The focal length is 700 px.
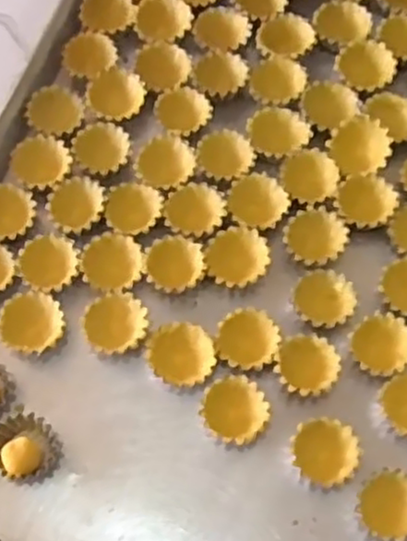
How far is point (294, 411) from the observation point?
0.47 m

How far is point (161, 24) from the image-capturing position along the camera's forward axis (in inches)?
23.94

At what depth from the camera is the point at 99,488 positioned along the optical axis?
1.433 feet

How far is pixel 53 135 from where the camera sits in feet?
1.82

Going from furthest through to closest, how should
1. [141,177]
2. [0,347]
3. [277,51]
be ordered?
[277,51] > [141,177] > [0,347]

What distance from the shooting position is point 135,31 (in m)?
0.60

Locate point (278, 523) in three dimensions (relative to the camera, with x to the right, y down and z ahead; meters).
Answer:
(0.048, 0.162, 0.429)

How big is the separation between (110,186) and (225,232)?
0.10m

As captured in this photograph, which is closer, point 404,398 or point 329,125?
point 404,398

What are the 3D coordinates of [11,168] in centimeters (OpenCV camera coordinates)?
(-14.4, -7.4, 54.1)

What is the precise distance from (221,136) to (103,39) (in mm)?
133

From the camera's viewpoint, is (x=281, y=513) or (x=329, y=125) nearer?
(x=281, y=513)

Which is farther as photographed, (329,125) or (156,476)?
(329,125)

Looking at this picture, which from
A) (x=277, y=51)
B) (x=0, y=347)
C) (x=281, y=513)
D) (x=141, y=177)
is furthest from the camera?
(x=277, y=51)

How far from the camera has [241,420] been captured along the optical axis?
0.45 metres

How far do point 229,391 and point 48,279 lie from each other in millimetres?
152

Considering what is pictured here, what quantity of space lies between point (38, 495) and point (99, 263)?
16.8cm

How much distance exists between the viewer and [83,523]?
0.42m

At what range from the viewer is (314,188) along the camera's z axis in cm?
53.2

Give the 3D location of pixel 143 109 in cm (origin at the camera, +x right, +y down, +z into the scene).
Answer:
(-4.7, -12.0, 57.0)

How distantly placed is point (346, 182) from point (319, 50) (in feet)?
0.41

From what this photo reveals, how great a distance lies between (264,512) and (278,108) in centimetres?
30.7

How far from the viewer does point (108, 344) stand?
1.585 feet
